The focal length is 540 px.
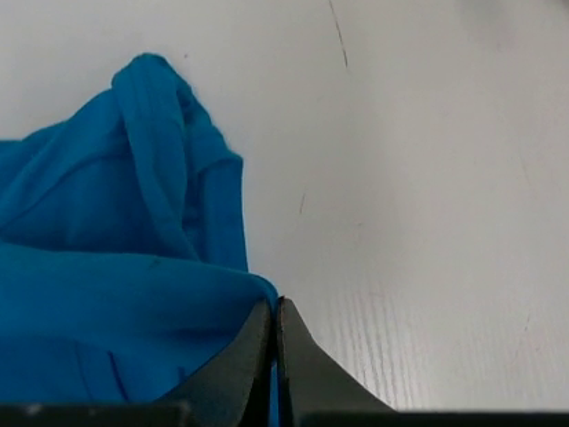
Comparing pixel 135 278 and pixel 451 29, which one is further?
pixel 451 29

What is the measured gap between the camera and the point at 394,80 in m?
0.299

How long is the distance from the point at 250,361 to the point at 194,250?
0.530ft

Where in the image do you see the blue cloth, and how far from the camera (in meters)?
[42, 287], 0.223 meters

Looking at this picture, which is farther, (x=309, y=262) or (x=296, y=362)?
(x=309, y=262)

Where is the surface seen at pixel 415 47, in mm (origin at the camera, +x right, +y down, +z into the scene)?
(72, -92, 304)

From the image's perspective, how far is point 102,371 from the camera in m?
0.243

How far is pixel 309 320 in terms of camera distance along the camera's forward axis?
0.880 ft

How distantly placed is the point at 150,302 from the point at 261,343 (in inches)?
4.54

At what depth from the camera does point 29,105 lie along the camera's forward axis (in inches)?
11.30

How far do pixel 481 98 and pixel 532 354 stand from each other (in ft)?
0.457

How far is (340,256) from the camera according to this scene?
27.6 cm

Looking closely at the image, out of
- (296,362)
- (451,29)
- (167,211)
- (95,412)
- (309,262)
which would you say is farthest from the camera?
(451,29)

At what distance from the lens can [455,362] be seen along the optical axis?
267mm

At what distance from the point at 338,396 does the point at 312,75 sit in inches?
9.40

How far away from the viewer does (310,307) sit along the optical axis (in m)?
0.270

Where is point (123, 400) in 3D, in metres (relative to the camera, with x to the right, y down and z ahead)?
(-0.074, 0.086, 0.242)

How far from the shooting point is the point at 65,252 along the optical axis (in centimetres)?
23.4
